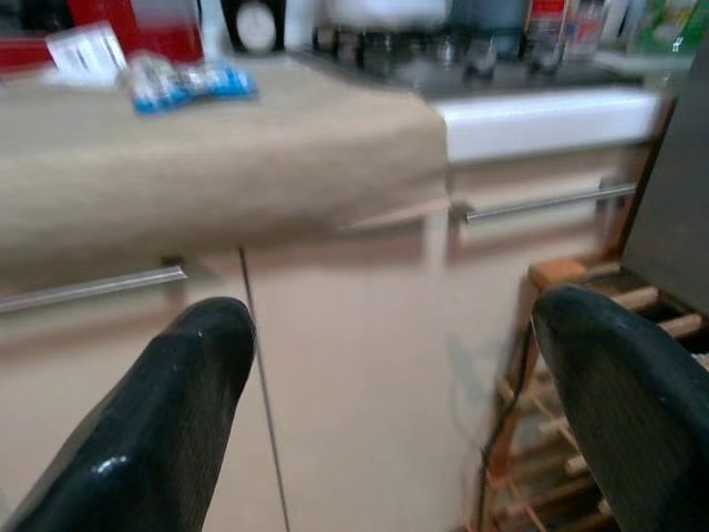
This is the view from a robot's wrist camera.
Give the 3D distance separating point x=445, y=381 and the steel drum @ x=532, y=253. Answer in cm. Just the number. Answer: can't see any steel drum
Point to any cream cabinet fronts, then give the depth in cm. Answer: x=355, y=334, 44.4 cm
